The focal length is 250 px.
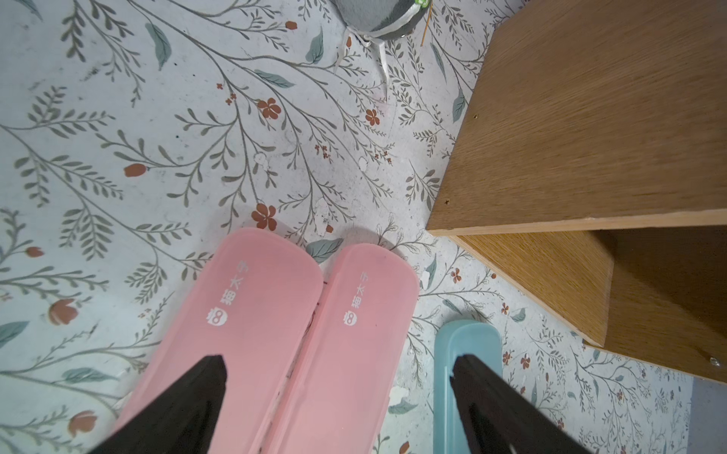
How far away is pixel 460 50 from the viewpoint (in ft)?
0.908

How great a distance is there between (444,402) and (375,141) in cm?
22.7

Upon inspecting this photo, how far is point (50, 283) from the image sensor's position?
0.436 ft

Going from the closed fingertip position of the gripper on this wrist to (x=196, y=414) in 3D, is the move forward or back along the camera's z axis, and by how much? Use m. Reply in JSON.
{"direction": "back", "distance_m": 0.020}

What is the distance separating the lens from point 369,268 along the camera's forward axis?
0.629ft

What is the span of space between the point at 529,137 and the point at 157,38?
261 millimetres

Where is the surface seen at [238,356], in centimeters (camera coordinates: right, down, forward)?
(-6.4, 7.4, 15.2)

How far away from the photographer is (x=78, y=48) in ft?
0.471

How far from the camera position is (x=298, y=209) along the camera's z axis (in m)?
0.192

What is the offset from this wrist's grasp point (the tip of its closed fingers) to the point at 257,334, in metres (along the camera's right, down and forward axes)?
(-0.055, 0.013, 0.062)

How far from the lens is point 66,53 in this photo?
14.1 cm

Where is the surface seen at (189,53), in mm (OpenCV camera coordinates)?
(-103, -106, 167)

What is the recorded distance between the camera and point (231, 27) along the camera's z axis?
0.180 metres

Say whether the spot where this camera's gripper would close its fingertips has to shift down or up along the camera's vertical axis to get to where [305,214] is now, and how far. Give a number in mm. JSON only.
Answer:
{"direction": "up", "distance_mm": 58}

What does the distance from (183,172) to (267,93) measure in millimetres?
79

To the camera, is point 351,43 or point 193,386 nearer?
point 193,386

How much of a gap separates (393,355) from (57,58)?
0.272 m

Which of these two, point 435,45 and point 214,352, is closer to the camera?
point 214,352

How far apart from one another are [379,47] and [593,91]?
15.0 cm

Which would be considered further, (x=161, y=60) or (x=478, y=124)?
(x=478, y=124)

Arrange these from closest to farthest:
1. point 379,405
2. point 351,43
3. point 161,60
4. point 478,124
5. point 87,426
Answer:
point 87,426 → point 161,60 → point 379,405 → point 351,43 → point 478,124

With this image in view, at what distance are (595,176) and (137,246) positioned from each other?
0.263 metres

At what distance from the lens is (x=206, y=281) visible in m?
0.148

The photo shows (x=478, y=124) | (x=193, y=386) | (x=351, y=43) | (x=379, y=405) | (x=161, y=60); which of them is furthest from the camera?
(x=478, y=124)

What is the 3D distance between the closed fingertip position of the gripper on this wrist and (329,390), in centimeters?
9.8

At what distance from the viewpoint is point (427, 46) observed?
257 millimetres

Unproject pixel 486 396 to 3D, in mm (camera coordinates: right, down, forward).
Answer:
(42, 49, 76)
